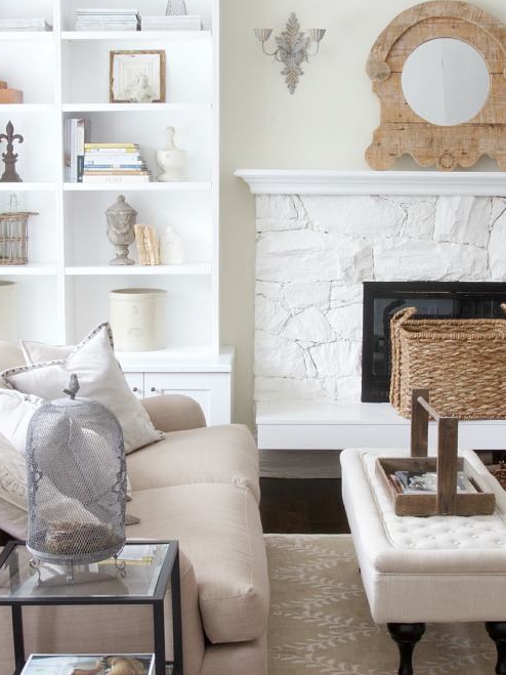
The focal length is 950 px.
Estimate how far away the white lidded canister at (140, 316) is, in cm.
429.3
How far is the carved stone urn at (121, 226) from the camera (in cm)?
430.5
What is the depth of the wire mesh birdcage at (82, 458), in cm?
196.8
